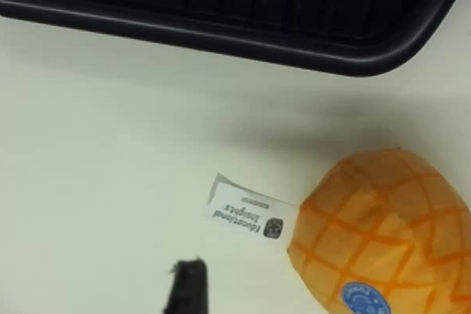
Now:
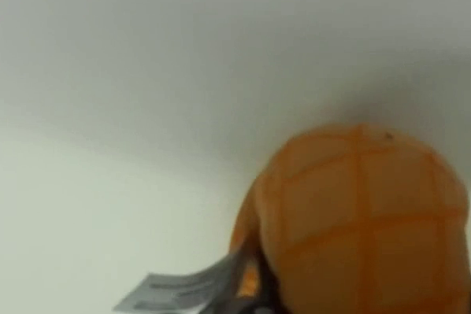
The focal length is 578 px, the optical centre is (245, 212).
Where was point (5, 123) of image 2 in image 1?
[155, 219]
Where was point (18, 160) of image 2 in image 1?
[162, 241]
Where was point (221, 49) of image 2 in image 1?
[289, 170]
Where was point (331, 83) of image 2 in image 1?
hidden
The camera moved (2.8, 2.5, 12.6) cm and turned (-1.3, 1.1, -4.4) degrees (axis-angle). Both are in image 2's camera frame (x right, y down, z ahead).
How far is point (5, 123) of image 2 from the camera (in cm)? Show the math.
Match in image 1: (155, 219)
Lens distortion: small
Without the rotation = (155, 219) rotated by (1.3, -1.1, 4.4) degrees = (144, 199)
Shift in x = 144 - 5 = 139 px
Pixels from centre = 144 - 245 = -101 px
Depth = (focal length × move right - pixels from centre × move ahead) / shift = (578 × 2.8 - (-101) × 12.6) / 139 = (1618.4 - (-1272.6)) / 139 = 2891 / 139 = 20.8 cm
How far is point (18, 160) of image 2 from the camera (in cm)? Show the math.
Match in image 1: (162, 241)
Lens distortion: small
Without the rotation = (162, 241) rotated by (1.3, -1.1, 4.4) degrees = (149, 221)
Shift in x = 149 - 18 = 131 px
Pixels from centre = 149 - 245 = -96 px
Depth = (focal length × move right - pixels from centre × move ahead) / shift = (578 × 2.8 - (-96) × 12.6) / 131 = (1618.4 - (-1209.6)) / 131 = 2828 / 131 = 21.6 cm
